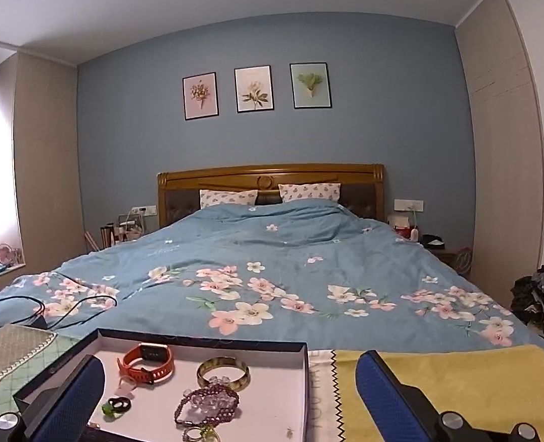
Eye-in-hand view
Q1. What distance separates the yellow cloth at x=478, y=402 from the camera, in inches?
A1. 9.4

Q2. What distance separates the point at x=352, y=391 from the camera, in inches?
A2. 11.5

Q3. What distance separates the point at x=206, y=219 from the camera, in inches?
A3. 78.7

